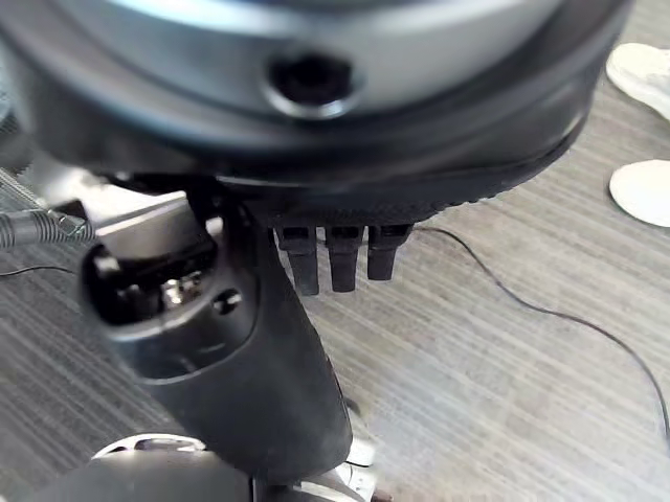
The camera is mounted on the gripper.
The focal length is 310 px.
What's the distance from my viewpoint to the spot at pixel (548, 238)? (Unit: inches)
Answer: It's 26.1 inches away.
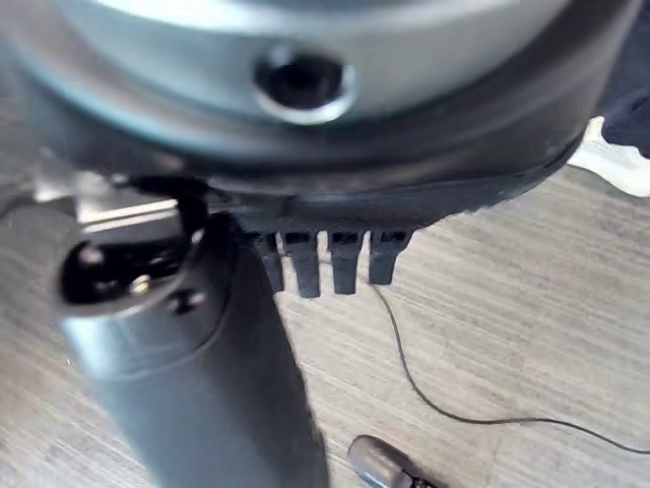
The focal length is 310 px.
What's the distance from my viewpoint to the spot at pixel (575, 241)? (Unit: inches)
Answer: It's 24.3 inches away.
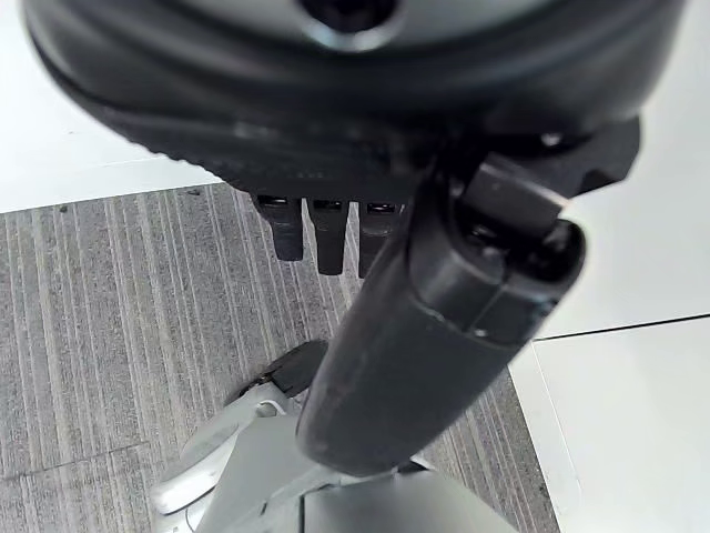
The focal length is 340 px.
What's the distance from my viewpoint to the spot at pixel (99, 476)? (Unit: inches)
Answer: It's 21.2 inches away.
